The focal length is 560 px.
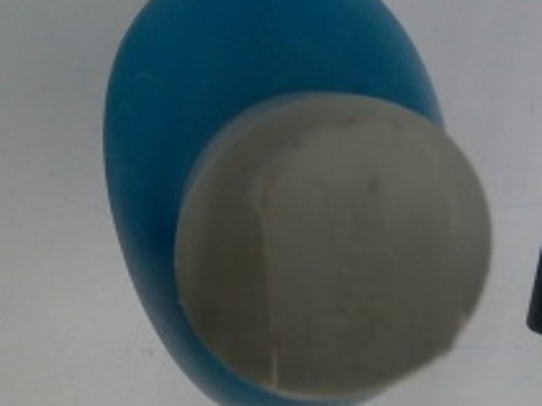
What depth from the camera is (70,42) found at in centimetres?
22.1

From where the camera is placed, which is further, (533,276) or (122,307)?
(533,276)

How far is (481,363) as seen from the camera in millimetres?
288

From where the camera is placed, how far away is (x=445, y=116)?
25.5 centimetres

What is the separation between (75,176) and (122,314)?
2.67 inches

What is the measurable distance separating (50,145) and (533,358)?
25.1 centimetres

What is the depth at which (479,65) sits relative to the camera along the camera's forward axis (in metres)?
0.251

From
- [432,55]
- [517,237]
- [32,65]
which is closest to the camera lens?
[32,65]

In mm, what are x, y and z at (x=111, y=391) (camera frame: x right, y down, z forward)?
(-76, 90, 262)

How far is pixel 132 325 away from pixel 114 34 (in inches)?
5.13

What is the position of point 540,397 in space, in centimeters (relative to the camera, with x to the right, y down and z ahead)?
(13.3, 9.7, 29.8)

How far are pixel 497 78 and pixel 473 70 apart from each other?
11 millimetres

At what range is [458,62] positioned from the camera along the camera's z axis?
250 millimetres

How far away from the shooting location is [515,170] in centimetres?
26.6

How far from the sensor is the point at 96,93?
228 mm

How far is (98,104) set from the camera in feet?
0.751

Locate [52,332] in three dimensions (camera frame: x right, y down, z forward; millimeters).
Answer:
(-101, 60, 250)

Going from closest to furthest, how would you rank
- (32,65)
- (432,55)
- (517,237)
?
(32,65) → (432,55) → (517,237)

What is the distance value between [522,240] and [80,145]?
0.206m

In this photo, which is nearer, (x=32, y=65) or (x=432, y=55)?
(x=32, y=65)

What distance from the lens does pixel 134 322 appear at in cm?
25.5

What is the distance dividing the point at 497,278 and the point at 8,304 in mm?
227
